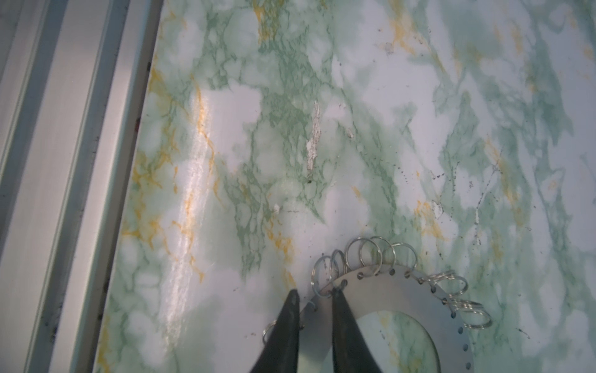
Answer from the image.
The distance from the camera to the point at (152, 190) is 115 mm.
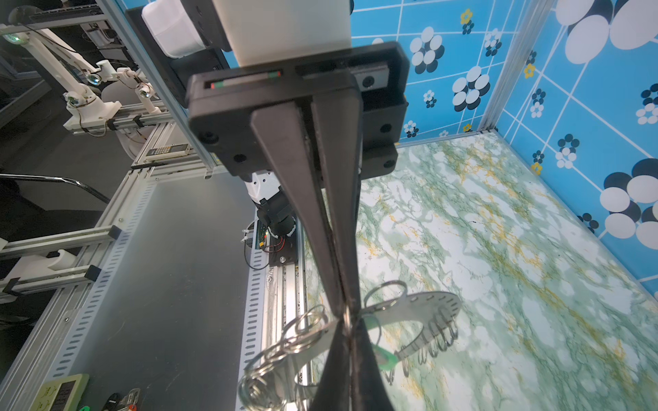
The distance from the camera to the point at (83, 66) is 841 mm.
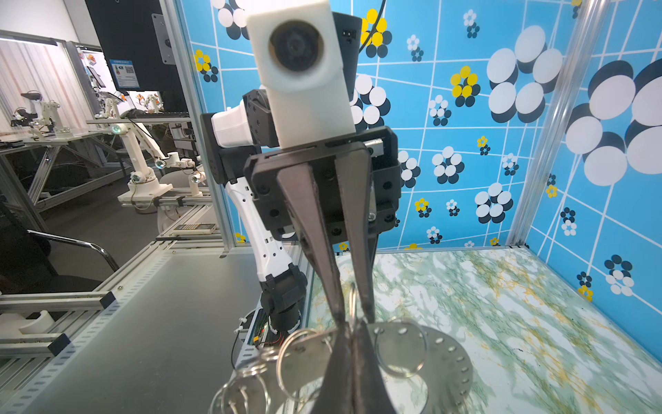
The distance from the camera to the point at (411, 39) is 587 mm.
